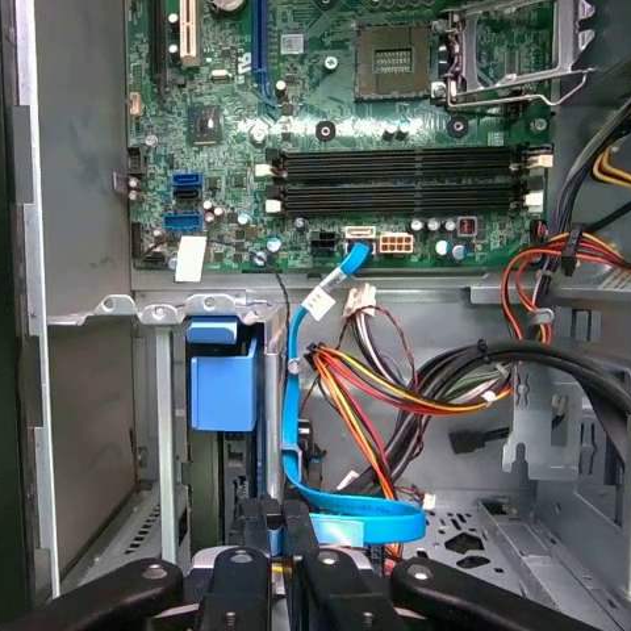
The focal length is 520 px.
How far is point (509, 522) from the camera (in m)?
0.307
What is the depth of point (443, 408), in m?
0.251
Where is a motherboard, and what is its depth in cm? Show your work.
Position in the image: (296, 134)
Opposite edges: (129, 135), (550, 135)
Span in pixels = 550 − 129 = 421 px
Real span ≈ 24.3 cm
Distance from the camera = focal length × real span / span in pixels = 520 × 24.3 / 421 = 30.0 cm
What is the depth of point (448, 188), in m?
0.292
